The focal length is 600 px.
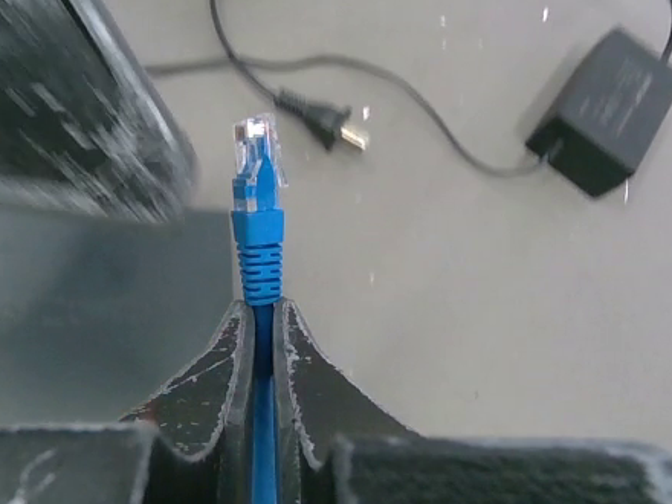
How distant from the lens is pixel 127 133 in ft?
0.265

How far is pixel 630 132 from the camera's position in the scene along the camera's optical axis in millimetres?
372

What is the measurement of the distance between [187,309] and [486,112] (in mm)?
241

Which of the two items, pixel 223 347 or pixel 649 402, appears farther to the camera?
pixel 649 402

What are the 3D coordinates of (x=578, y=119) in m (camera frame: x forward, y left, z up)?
(0.363, -0.142, 0.078)

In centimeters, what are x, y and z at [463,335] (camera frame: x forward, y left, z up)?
(32.5, -6.7, -4.4)

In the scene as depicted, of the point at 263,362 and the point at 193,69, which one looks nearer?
the point at 263,362

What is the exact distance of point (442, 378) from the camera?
311 mm

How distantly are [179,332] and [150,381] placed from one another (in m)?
0.023

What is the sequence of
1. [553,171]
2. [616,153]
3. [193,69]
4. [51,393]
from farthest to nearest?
[553,171], [616,153], [193,69], [51,393]

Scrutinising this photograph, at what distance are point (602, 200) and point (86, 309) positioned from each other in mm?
318

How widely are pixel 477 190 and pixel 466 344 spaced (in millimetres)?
97

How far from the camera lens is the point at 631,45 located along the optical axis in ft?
1.334

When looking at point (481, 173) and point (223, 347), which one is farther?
point (481, 173)

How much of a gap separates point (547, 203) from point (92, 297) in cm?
27.2

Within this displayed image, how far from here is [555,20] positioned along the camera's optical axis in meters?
0.451

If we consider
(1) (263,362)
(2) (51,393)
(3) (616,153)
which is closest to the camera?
(1) (263,362)

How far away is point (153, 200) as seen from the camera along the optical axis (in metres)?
0.088

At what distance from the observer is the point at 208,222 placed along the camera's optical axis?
0.274 m

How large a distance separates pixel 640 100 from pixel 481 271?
157 mm

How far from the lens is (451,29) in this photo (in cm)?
41.4

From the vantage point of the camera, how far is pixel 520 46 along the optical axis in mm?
428

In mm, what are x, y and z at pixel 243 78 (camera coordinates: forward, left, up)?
(343, 54, 101)
